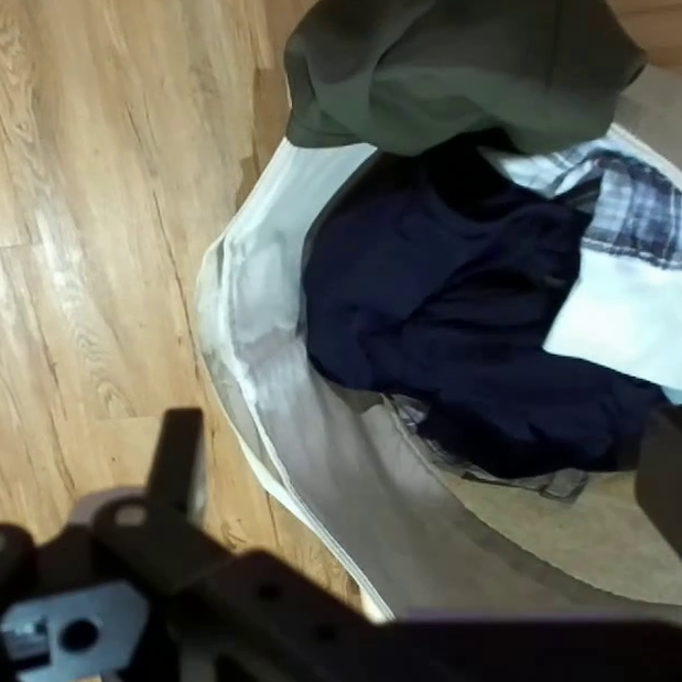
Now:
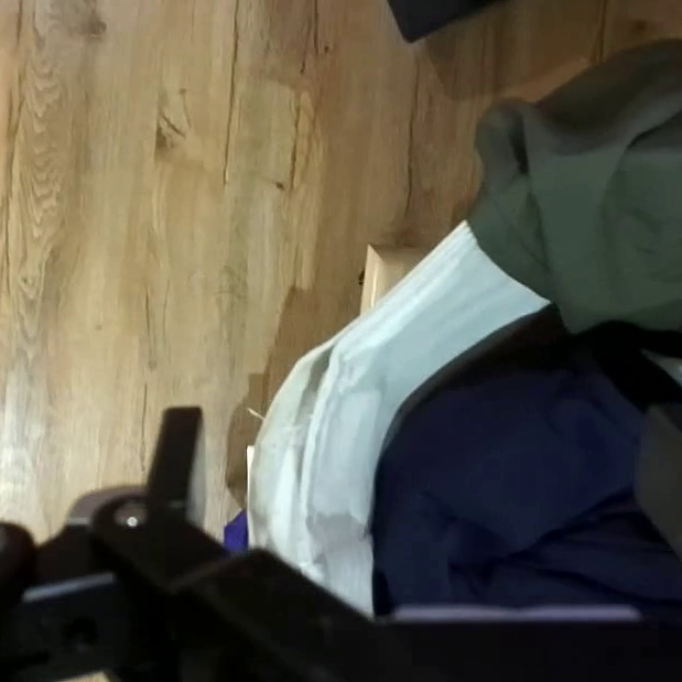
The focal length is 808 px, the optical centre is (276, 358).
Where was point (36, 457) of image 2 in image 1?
[83, 276]
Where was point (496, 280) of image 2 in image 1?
[332, 151]
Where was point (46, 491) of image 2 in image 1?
[100, 301]
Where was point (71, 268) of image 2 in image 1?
[55, 104]
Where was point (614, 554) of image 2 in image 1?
[476, 302]
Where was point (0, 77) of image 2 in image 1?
out of view
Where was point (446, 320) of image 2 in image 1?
[308, 184]
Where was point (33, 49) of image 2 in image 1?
out of view
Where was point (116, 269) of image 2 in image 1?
[94, 94]
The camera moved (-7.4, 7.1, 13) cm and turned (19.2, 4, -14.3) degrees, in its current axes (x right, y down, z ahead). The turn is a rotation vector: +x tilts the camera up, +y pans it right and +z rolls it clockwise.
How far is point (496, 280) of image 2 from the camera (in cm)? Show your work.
Match in image 1: (332, 151)
Lens distortion: small
Corrected for the turn = (332, 151) rotated by (-19.2, -4, 14.3) degrees = (289, 436)
Parallax in x = 289 − 496 = -207 px
Pixels from centre = 289 − 276 = 13 px
Depth = (focal length × move right − pixels from centre × move ahead) / parallax = (808 × (-7.4) − 13 × 13) / (-207) = (-5979.2 − 169) / (-207) = -6148.2 / (-207) = 29.7 cm
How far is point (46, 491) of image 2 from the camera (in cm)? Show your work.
Match in image 1: (100, 301)
Lens distortion: small
Corrected for the turn = (100, 301) rotated by (-19.2, -4, 14.3) degrees = (21, 524)
Parallax in y = 524 − 491 = 33 px
Pixels from centre = 524 − 358 = 166 px
Depth = (focal length × move down − pixels from centre × move ahead) / parallax = (808 × 7.1 − 166 × 13) / 33 = (5736.8 − 2158) / 33 = 3578.8 / 33 = 108.4 cm
